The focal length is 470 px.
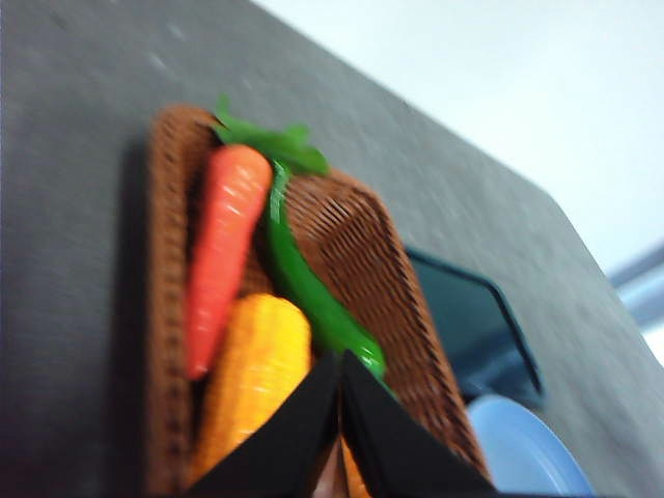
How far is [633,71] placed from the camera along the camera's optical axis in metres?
0.92

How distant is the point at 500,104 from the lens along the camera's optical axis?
0.92 m

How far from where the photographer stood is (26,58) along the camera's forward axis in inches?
12.67

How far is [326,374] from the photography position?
0.11 metres

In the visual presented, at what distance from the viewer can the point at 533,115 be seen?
96.0 centimetres

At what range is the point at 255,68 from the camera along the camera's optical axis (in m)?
0.54

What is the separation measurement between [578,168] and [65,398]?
45.45 inches

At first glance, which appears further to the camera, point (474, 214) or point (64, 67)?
point (474, 214)

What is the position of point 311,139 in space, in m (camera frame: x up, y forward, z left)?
(0.122, 0.527, 0.038)

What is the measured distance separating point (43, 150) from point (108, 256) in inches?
3.16

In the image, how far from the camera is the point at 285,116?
0.52 metres

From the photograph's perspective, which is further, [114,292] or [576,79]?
[576,79]

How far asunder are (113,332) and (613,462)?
557 millimetres

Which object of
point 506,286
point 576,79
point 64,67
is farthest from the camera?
point 576,79

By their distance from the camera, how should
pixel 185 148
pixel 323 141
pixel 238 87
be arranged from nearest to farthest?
1. pixel 185 148
2. pixel 238 87
3. pixel 323 141

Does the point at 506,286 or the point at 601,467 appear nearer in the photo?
the point at 601,467

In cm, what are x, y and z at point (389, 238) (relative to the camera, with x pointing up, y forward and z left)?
(0.8, 37.2, -3.5)

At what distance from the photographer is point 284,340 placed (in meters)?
0.24

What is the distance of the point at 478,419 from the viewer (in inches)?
15.54

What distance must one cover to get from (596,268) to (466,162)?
0.43 meters

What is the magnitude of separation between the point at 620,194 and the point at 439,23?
75.8 centimetres

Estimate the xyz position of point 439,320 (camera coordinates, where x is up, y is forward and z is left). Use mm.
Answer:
(-72, 471, -94)

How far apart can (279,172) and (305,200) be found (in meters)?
0.05
